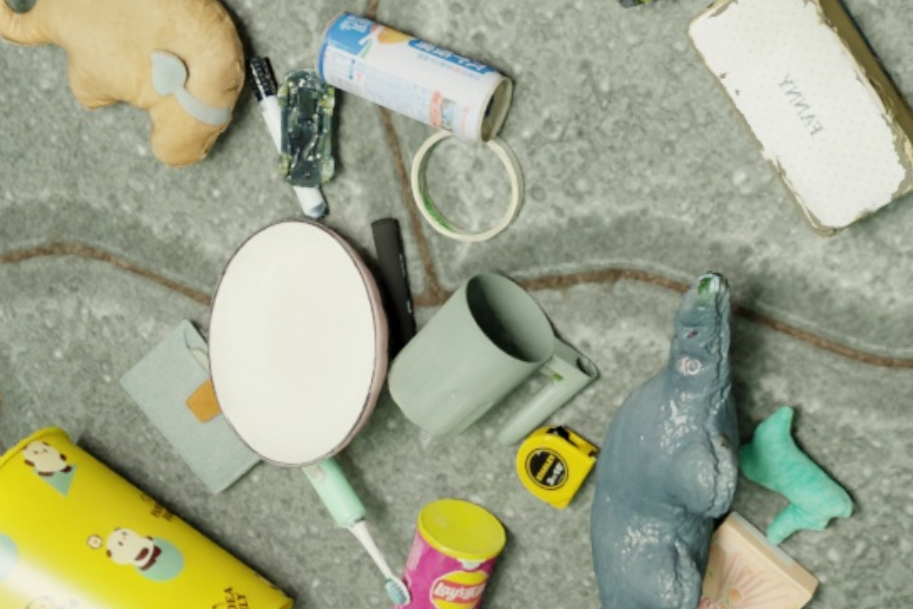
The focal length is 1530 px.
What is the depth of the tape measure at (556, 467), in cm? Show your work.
Edges: (574, 431), (533, 494)
True span ~ 5.8 cm
Apparent span = sqrt((574 - 533)**2 + (494 - 431)**2) = 75 px
Depth = focal length * true span / apparent span = 1530 * 5.8 / 75 = 118.3 cm
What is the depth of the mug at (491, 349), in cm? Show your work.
Edges: (417, 428), (546, 313)
True span ~ 12.9 cm
Apparent span = sqrt((546 - 417)**2 + (428 - 313)**2) = 173 px
Depth = focal length * true span / apparent span = 1530 * 12.9 / 173 = 114.1 cm
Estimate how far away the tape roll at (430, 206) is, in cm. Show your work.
Edges: (409, 187), (525, 187)
True span ~ 8.5 cm
Apparent span = 525 - 409 = 116 px
Depth = focal length * true span / apparent span = 1530 * 8.5 / 116 = 112.1 cm
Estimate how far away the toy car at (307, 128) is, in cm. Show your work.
Edges: (308, 69), (307, 187)
True span ~ 8.8 cm
Apparent span = sqrt((308 - 307)**2 + (187 - 69)**2) = 118 px
Depth = focal length * true span / apparent span = 1530 * 8.8 / 118 = 114.1 cm
